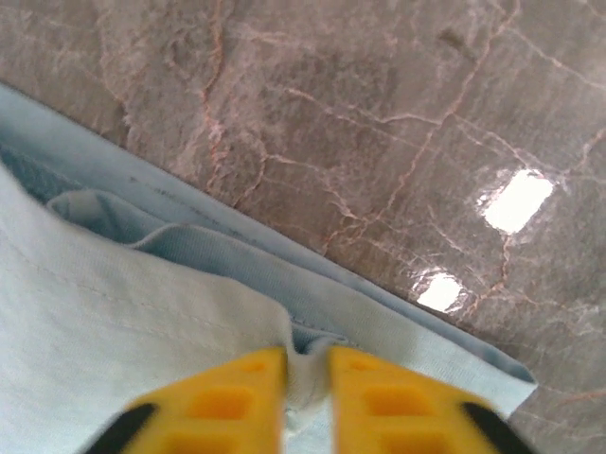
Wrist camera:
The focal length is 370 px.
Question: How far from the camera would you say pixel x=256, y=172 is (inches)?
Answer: around 3.4 inches

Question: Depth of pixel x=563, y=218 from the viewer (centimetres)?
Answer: around 8.7 centimetres

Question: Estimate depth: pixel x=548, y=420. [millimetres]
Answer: around 104 millimetres

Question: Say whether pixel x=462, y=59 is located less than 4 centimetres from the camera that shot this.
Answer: nope

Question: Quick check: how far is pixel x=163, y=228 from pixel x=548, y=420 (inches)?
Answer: around 4.6 inches

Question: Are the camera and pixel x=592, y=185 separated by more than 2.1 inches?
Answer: yep

